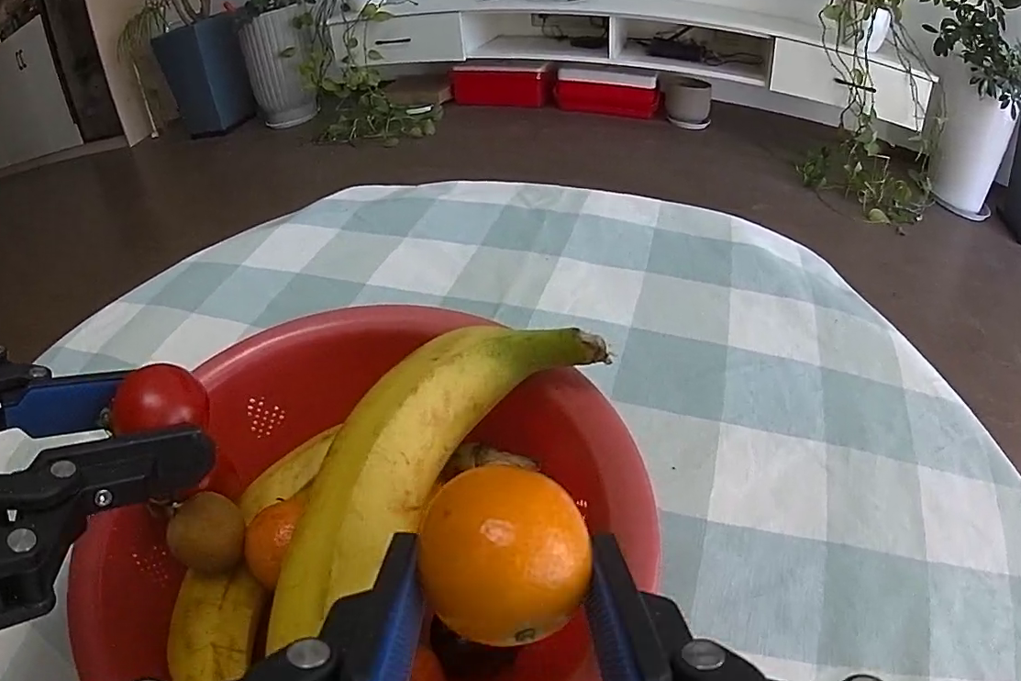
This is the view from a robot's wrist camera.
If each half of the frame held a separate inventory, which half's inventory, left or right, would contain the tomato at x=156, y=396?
left
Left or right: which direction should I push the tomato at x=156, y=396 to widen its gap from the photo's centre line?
left
